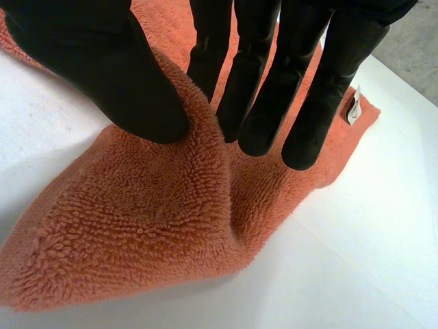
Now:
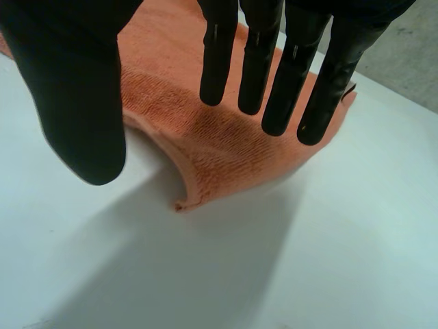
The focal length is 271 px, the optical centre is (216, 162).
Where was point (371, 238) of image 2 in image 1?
[347, 269]
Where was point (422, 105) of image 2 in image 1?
[420, 92]
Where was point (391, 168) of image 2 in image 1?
[381, 173]
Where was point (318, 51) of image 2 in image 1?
hidden
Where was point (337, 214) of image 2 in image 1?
[313, 237]
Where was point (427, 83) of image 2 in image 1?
[431, 68]
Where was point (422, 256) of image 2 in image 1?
[399, 289]
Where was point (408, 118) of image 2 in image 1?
[405, 108]
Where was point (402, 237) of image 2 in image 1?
[381, 266]
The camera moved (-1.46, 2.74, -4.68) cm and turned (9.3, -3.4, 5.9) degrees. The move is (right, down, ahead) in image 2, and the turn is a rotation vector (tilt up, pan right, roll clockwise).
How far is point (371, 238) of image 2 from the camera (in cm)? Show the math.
In image 1: (347, 269)
Lens distortion: small
Corrected for the turn = (347, 269) rotated by (-9.3, 3.4, -5.9) degrees = (393, 311)
Disparity in y = 311 - 238 = 73 px
Pixels from centre = 311 - 162 = 149 px
Depth = (focal length * move down - pixels from centre * move ahead) / disparity = (271 * 2.74 - 149 * (-4.68)) / 73 = (742.54 - (-697.32)) / 73 = 1439.86 / 73 = 19.7 cm
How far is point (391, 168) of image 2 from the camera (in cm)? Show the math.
In image 1: (381, 173)
Lens distortion: small
Corrected for the turn = (381, 173) rotated by (-9.3, 3.4, -5.9) degrees = (409, 200)
Disparity in y = 200 - 168 = 32 px
Pixels from centre = 200 - 162 = 38 px
Depth = (focal length * move down - pixels from centre * move ahead) / disparity = (271 * 2.74 - 38 * (-4.68)) / 32 = (742.54 - (-177.84)) / 32 = 920.38 / 32 = 28.8 cm
